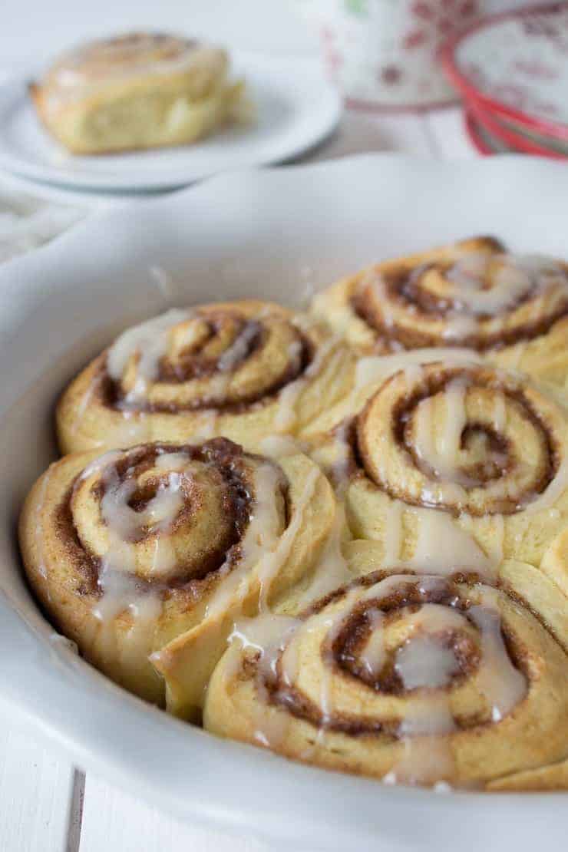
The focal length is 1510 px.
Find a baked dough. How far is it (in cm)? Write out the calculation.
Location: (137, 93)
Endpoints: (33, 101), (242, 84)
Size in pixels = √((242 - 33)² + (101 - 84)²) = 210 px
Actual size ≈ 9.0 cm
Depth = focal length · actual size / size in pixels = 1510 · 9.0 / 210 = 64.7 cm
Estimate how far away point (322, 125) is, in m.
0.66
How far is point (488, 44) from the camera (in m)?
0.68
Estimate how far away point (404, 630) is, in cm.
38.1
